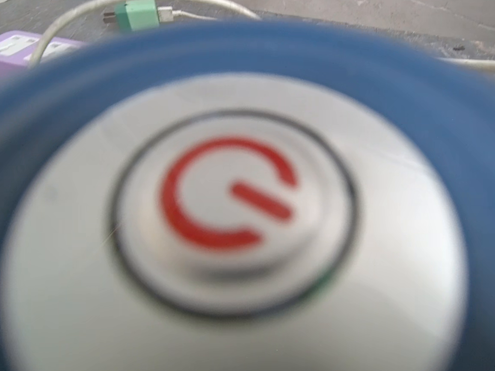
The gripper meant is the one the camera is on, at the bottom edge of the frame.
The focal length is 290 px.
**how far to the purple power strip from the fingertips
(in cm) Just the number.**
29.0

